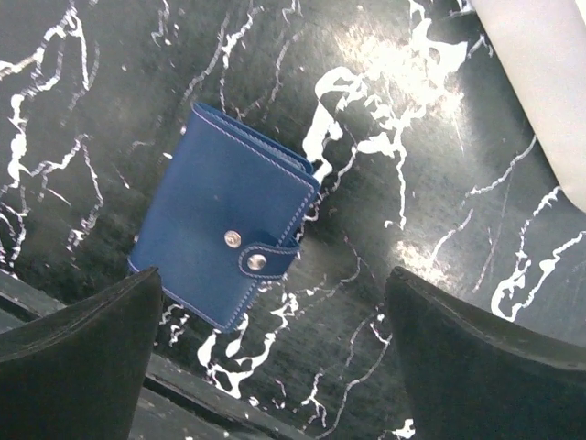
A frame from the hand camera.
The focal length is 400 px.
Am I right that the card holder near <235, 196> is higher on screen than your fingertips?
yes
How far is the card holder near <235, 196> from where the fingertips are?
approximately 2.6 inches
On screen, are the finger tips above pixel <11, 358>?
yes
